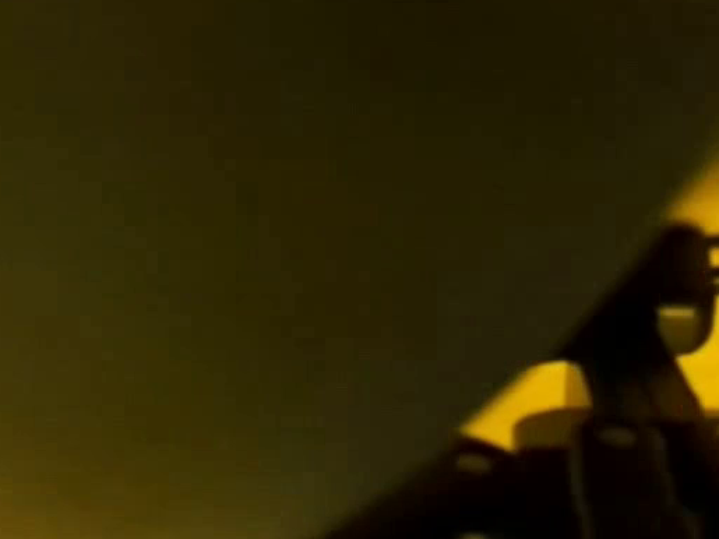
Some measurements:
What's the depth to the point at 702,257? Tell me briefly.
Estimated at 162 mm.
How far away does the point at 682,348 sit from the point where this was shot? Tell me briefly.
The point at 682,348 sits about 159 mm away.
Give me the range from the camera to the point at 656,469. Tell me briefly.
That's 115 mm.
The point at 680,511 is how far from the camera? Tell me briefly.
Around 102 mm.
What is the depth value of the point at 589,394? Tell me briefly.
Maybe 141 mm.
